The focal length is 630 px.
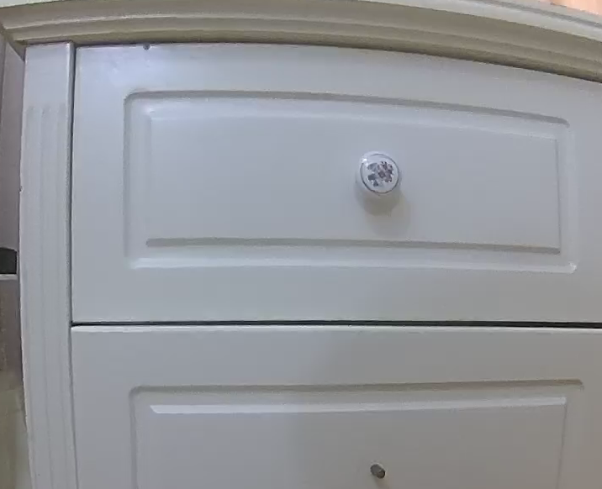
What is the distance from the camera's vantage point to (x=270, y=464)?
387mm

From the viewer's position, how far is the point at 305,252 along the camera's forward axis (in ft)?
1.363

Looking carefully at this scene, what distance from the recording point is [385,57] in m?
0.429

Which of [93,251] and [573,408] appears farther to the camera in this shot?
[573,408]

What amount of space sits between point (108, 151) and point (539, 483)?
38.4 cm

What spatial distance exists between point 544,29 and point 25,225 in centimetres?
38.5

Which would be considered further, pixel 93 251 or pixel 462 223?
pixel 462 223

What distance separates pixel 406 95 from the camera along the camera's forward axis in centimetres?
42.9

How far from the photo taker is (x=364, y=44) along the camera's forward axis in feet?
1.399

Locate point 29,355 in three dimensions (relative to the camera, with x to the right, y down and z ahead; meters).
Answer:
(-0.176, 0.069, 0.376)

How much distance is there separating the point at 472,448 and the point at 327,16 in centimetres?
30.8

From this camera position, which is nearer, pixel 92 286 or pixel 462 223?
pixel 92 286

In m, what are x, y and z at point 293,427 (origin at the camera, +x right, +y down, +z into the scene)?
(-0.004, 0.117, 0.391)

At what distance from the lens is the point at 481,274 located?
0.429 m

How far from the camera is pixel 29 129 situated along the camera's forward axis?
0.384m

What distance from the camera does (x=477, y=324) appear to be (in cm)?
43.3

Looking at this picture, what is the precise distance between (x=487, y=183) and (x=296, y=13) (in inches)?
6.89

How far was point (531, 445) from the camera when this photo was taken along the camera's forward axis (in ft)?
1.374

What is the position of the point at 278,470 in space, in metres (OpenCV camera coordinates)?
(-0.013, 0.145, 0.388)

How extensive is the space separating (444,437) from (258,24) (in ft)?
0.992

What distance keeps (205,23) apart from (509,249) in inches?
10.23
